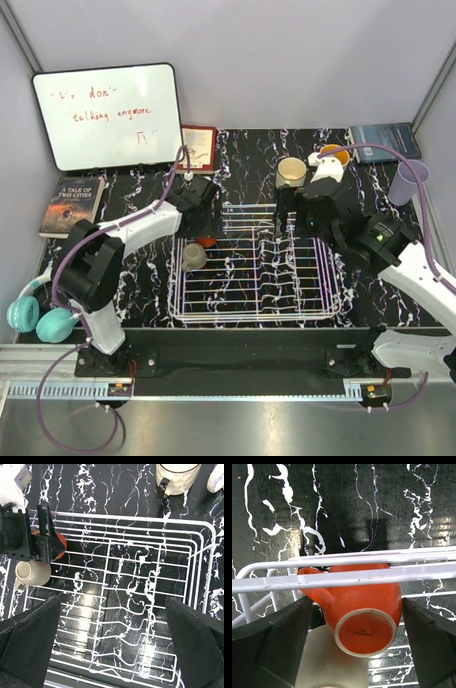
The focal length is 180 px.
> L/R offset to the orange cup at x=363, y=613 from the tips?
Right: 0.004 metres
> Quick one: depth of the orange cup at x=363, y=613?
Approximately 0.101 metres
